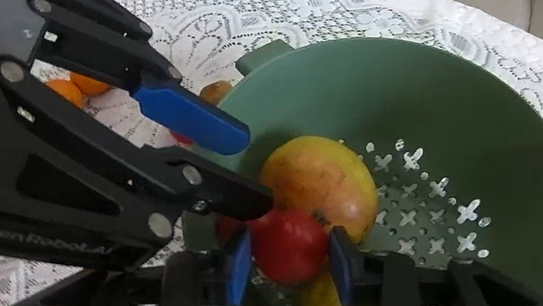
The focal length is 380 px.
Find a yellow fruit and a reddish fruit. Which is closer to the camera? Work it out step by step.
Yellow fruit: at (316, 177), depth ≈ 19.3 cm
Reddish fruit: at (291, 245), depth ≈ 13.8 cm
Comparison: 13.8 < 19.3
Answer: reddish fruit
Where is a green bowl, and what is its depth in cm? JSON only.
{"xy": [472, 177], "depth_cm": 23.6}
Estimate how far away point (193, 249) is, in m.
0.15
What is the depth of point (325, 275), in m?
0.14
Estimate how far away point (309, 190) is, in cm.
19.0
